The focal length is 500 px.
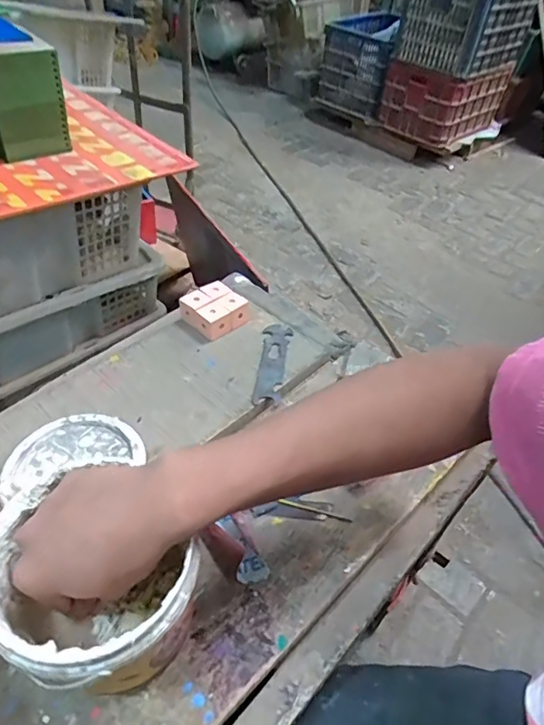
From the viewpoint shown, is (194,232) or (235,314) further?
(194,232)

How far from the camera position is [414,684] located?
418 mm

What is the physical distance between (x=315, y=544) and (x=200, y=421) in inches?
6.78

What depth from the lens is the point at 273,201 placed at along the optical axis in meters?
2.308

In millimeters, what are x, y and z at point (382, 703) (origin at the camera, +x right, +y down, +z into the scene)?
(87, 269, 394)

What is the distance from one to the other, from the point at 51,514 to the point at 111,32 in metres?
1.266

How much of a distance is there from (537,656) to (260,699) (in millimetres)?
884

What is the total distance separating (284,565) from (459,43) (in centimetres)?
258.1

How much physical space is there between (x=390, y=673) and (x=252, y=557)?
0.525 feet

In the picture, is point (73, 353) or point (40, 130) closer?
point (40, 130)

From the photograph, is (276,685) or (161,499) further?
(276,685)

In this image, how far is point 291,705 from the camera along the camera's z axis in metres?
0.372

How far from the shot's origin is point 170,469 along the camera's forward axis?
29.8 cm

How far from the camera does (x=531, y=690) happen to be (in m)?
0.410

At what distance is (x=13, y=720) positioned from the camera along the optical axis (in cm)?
33.8

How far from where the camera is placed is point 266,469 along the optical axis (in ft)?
0.977

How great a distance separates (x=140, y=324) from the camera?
0.860m

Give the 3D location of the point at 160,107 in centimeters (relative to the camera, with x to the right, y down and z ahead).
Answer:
(-33.5, -77.0, 151.2)

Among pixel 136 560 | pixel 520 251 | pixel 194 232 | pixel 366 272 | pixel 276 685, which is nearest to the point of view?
pixel 136 560

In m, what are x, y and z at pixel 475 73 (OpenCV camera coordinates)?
(0.975, -1.383, 2.401)

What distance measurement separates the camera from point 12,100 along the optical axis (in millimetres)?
643

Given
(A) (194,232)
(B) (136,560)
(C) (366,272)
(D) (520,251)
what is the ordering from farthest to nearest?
(D) (520,251), (C) (366,272), (A) (194,232), (B) (136,560)

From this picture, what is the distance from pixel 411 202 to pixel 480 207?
1.210 ft
